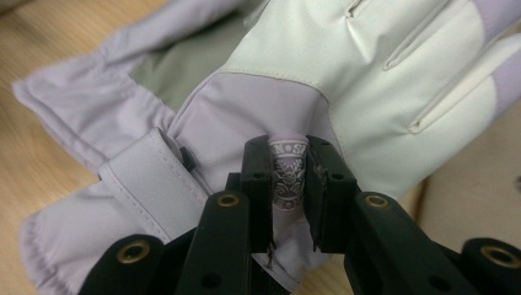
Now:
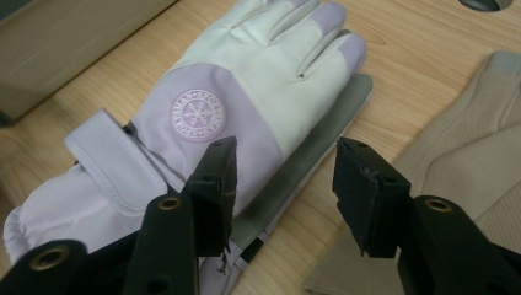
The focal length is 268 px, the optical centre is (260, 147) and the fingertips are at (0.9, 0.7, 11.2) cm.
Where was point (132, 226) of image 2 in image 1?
[85, 61]
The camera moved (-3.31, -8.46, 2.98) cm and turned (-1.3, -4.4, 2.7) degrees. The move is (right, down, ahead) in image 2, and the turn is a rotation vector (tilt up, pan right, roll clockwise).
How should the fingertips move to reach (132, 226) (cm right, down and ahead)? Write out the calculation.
Same point in image 1: (85, 61)
Lens distortion: small
With the camera's turn undone = (85, 61) rotated by (1.3, 4.4, -2.7) degrees = (108, 66)
Shift in y = 66 - 226 = -160 px
Pixels from centre = 66 - 147 = -81 px
Depth = (focal length * move down - pixels from centre * move ahead) / shift = (268 * (-8.46) - (-81) * 2.98) / (-160) = (-2267.28 - (-241.38)) / (-160) = -2025.9 / (-160) = 12.7 cm
Right of the camera = (x - centre x) * depth / focal length = (132 - 260) * 12.7 / 268 = -6.1 cm
Down from the camera = (y - centre y) * depth / focal length = (226 - 147) * 12.7 / 268 = 3.7 cm
Offset = (right, down, depth) - fingertips = (-6.1, 3.7, 12.7) - (0.9, 0.7, 11.2) = (-7.0, 3.0, 1.5) cm
Would the fingertips close on that exact spot? no
